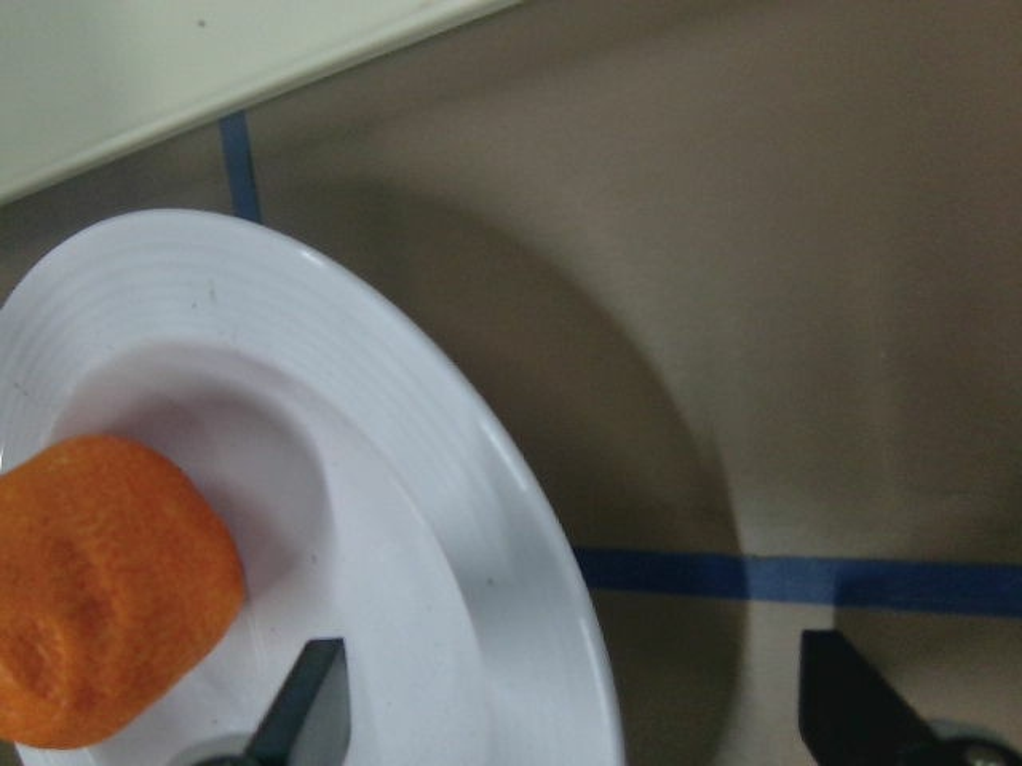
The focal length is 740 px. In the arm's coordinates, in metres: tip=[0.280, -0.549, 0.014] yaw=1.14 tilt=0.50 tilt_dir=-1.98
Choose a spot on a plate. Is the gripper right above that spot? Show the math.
Plate: at (392, 522)
Spot straight below the gripper: (570, 655)
Offset right in the picture ≈ -0.049 m
Offset up in the picture ≈ 0.023 m
Picture right, in the arm's axes = (cos(yaw), sin(yaw)) = (cos(1.14), sin(1.14)) = (0.418, 0.909)
Picture up, in the arm's axes = (-sin(yaw), cos(yaw)) = (-0.909, 0.418)
Move = offset right * picture right + offset up * picture up = -0.049 * (0.418, 0.909) + 0.023 * (-0.909, 0.418) = (-0.041, -0.035) m
Goal = tip + move = (0.280, -0.549) + (-0.041, -0.035) = (0.239, -0.584) m
Distance to move = sqrt((-0.041)^2 + (-0.035)^2) = 0.054 m
Lined up (within 0.02 m)? 0.054 >= 0.02, so no
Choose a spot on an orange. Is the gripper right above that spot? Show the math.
Orange: at (122, 583)
Spot straight below the gripper: (570, 655)
Offset right in the picture ≈ -0.104 m
Offset up in the picture ≈ 0.011 m
Picture right, in the arm's axes = (cos(yaw), sin(yaw)) = (cos(1.14), sin(1.14)) = (0.418, 0.909)
Picture up, in the arm's axes = (-sin(yaw), cos(yaw)) = (-0.909, 0.418)
Move = offset right * picture right + offset up * picture up = -0.104 * (0.418, 0.909) + 0.011 * (-0.909, 0.418) = (-0.053, -0.090) m
Goal = tip + move = (0.280, -0.549) + (-0.053, -0.090) = (0.227, -0.639) m
Distance to move = sqrt((-0.053)^2 + (-0.090)^2) = 0.104 m
Lined up (within 0.02 m)? 0.104 >= 0.02, so no
